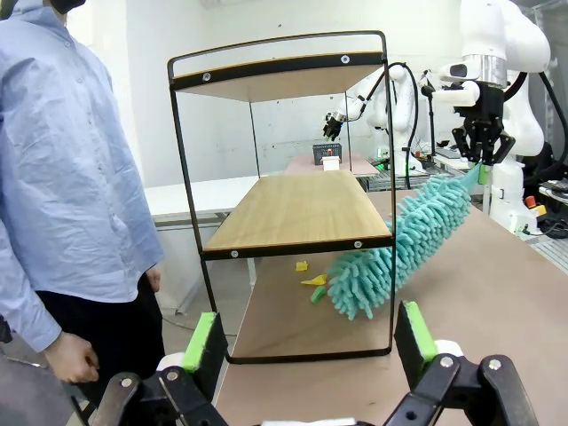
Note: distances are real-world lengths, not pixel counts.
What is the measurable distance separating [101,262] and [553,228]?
4.370 feet

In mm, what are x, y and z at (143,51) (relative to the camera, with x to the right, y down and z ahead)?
(-957, -1155, 1710)

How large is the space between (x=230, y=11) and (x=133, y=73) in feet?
6.184

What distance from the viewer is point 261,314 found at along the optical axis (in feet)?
1.603

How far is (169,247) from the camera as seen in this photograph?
190.4cm

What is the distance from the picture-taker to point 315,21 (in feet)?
9.598

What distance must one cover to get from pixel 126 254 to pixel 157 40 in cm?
204.1

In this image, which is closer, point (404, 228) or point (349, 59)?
point (349, 59)

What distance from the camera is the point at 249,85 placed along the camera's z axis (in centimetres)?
32.2

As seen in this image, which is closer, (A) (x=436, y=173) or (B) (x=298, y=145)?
(A) (x=436, y=173)

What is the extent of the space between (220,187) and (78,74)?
3.441 feet

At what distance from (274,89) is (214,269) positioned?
226.4 cm

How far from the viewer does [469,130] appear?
1.536 feet

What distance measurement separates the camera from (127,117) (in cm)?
167.0

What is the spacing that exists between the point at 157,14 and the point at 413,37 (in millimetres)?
2624

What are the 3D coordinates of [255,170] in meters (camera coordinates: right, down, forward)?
(-0.394, -0.654, 3.502)

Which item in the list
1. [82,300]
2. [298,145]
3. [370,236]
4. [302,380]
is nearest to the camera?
[370,236]

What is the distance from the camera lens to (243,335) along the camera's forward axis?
17.43 inches

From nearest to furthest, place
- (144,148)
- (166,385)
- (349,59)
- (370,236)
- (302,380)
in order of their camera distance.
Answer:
(166,385), (349,59), (370,236), (302,380), (144,148)

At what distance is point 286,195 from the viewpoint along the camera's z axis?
511 millimetres

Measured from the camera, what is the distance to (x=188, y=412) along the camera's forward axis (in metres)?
0.081

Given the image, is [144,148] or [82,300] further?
[144,148]

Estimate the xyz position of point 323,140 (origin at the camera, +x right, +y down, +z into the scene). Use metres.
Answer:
(0.358, -0.968, 3.379)
